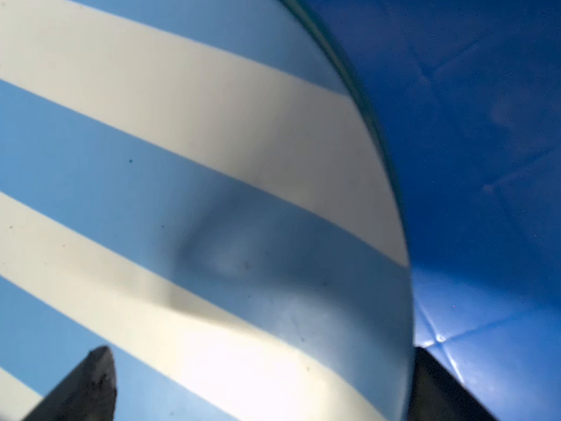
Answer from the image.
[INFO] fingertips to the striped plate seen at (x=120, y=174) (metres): 0.061
